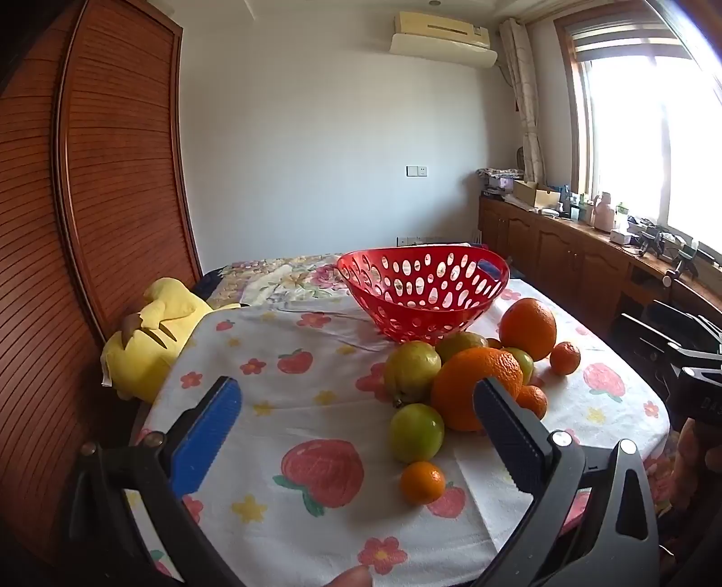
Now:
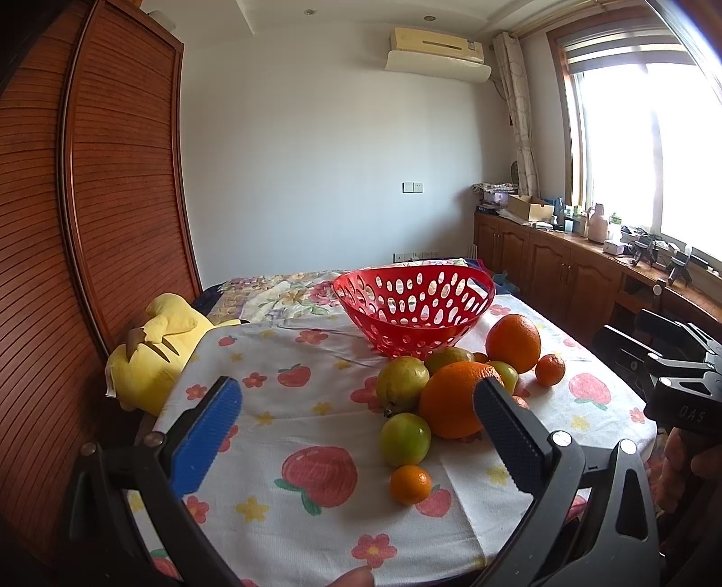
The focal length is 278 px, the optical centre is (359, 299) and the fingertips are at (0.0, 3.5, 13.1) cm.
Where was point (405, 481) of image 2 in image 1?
[416, 479]
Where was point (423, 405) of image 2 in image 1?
[435, 394]
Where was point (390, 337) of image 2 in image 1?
[398, 320]
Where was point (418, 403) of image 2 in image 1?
[430, 393]
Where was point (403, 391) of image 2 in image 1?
[413, 379]
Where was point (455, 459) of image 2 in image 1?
[470, 454]
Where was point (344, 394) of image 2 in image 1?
[349, 382]
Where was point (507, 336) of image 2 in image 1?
[522, 321]
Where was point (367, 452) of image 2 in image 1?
[375, 446]
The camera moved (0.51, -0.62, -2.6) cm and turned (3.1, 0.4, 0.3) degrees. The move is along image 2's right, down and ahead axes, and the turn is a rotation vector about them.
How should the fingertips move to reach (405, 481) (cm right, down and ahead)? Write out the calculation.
Match in image 1: (416, 479)
Lens distortion: too large to triangulate
Depth by eye ≈ 19.4 cm
Right of the camera ≈ 3.9 cm
Down from the camera ≈ 15.2 cm
Offset = (right, down, depth) − fingertips = (3.9, 15.2, 19.4) − (0.0, 3.5, 13.1) = (3.9, 11.7, 6.3) cm
Between the fingers? no
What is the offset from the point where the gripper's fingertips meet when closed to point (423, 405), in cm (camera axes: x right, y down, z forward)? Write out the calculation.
Match in image 1: (435, 394)
Lens distortion: too large to triangulate
Depth by eye ≈ 26.1 cm
Right of the camera ≈ 6.5 cm
Down from the camera ≈ 10.7 cm
Offset = (right, down, depth) − fingertips = (6.5, 10.7, 26.1) − (0.0, 3.5, 13.1) = (6.5, 7.2, 13.0) cm
Between the fingers? no
